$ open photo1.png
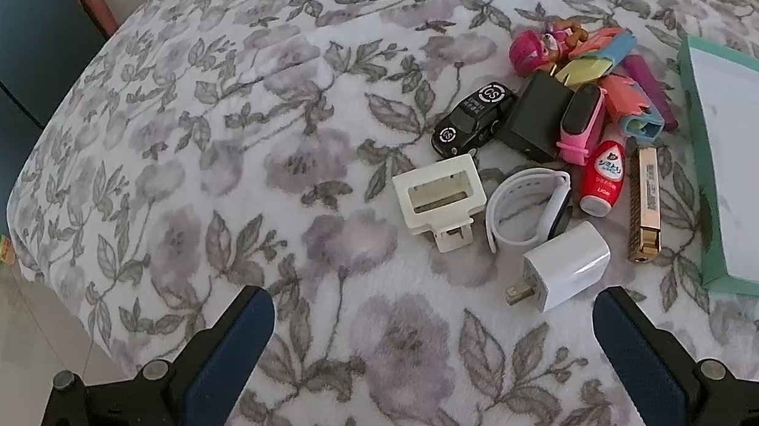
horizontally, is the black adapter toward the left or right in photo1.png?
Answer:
right
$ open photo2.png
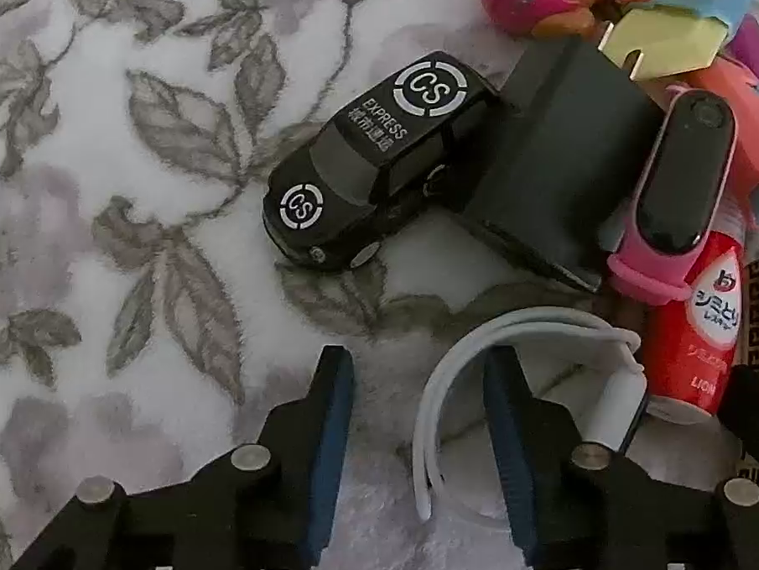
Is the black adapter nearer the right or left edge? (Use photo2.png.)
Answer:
right
